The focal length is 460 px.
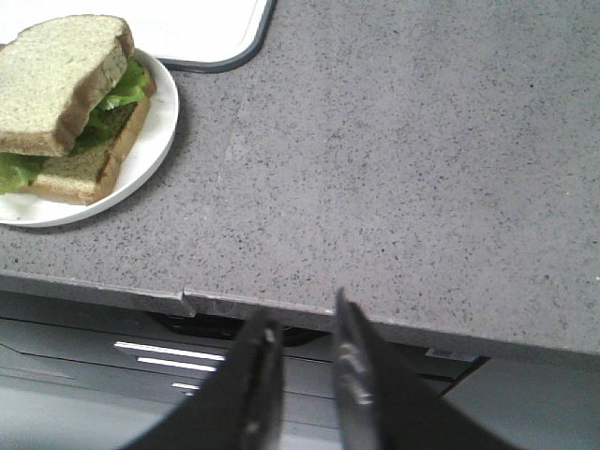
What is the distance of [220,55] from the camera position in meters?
0.407

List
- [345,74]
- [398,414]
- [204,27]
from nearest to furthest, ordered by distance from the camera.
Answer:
[398,414] → [345,74] → [204,27]

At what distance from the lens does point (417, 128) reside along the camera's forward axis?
36.4 cm

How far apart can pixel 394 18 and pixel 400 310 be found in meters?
0.284

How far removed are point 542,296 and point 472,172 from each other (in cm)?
10.0

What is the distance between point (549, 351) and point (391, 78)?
0.785 ft

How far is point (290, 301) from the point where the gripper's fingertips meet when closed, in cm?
18.1

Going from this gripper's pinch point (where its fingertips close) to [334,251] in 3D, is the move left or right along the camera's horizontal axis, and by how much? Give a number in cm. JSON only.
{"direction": "right", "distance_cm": 2.2}

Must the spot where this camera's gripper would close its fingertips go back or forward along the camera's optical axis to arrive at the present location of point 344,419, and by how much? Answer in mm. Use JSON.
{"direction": "back", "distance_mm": 19}

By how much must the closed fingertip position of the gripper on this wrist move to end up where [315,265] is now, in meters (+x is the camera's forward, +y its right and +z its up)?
(0.191, 0.009, -0.002)

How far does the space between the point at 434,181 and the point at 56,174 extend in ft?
0.886

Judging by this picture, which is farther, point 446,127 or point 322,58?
point 322,58

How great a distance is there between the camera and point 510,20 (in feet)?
1.391

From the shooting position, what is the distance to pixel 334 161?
1.153ft

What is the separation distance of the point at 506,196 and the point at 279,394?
0.905ft

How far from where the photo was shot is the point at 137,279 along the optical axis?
30.8cm

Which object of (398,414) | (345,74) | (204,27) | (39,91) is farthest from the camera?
(204,27)

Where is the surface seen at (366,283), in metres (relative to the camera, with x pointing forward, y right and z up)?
(0.300, 0.045, -0.045)

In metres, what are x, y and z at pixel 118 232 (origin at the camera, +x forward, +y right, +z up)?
(0.328, -0.126, -0.013)

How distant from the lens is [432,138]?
0.358 metres

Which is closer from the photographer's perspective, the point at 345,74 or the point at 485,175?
the point at 485,175

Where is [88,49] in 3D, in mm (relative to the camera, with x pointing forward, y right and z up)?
(329, -147, 117)

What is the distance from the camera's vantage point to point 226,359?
8.7cm

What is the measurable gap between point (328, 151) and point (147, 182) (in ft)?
0.457

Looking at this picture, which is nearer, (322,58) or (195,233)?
(195,233)

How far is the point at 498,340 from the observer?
0.278 metres

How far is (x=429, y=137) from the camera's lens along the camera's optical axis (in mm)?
359
